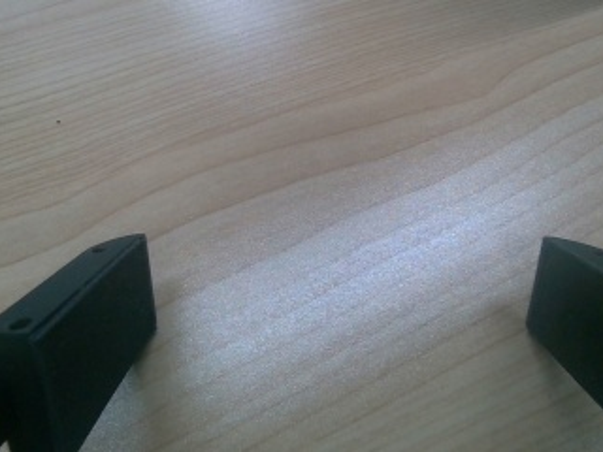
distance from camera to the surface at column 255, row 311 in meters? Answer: Around 0.099 m.
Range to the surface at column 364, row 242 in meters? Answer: Around 0.107 m.
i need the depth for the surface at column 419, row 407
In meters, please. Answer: Around 0.089 m.
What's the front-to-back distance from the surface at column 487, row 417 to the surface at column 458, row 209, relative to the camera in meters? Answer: Around 0.024 m.
